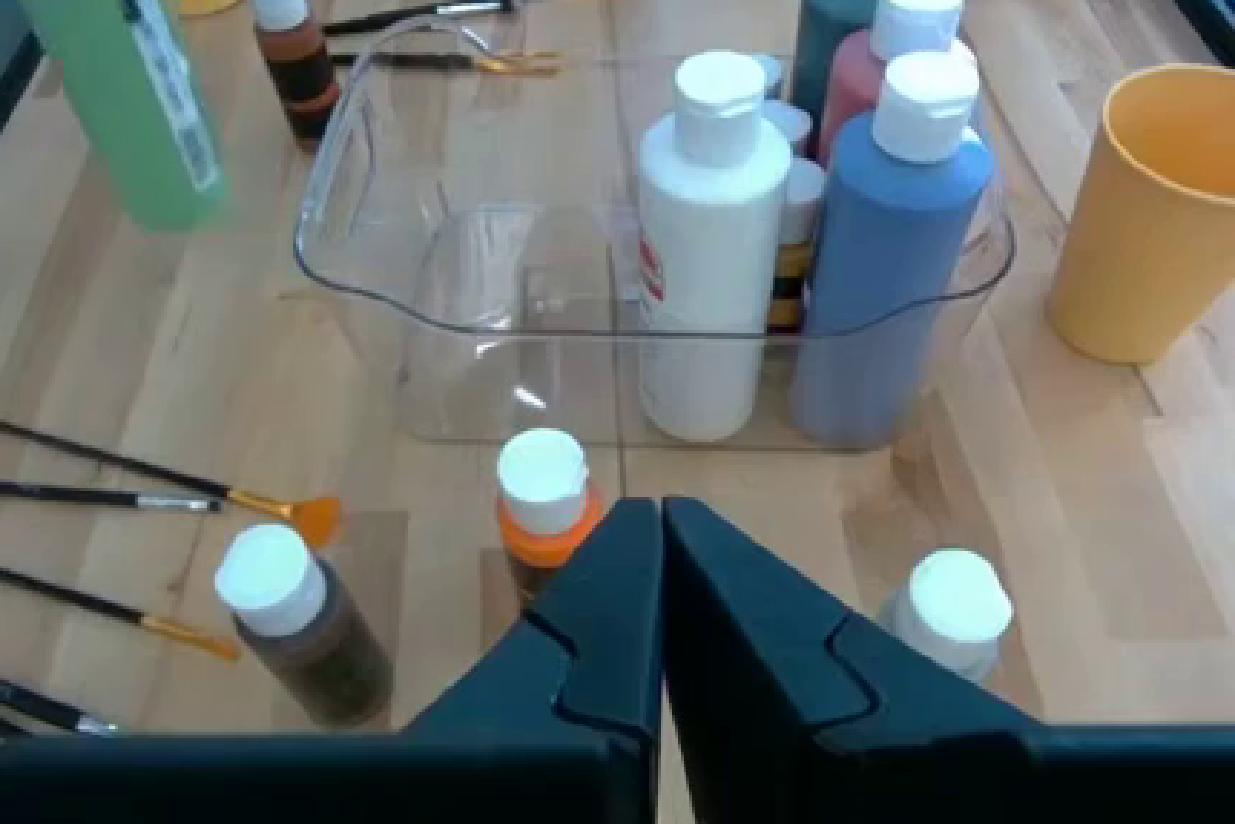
In this image, is the dark bottle near (300, 624) narrower than 4 centimetres?
[A] Yes [B] No
A

Let me know the depth of the orange cup.
[A] 54.3 centimetres [B] 114.4 centimetres [C] 37.4 centimetres [D] 78.8 centimetres
C

What does the blue bottle near (914, 165) measure across?
[A] 4.4 centimetres [B] 1.3 centimetres [C] 2.4 centimetres [D] 0.7 centimetres
A

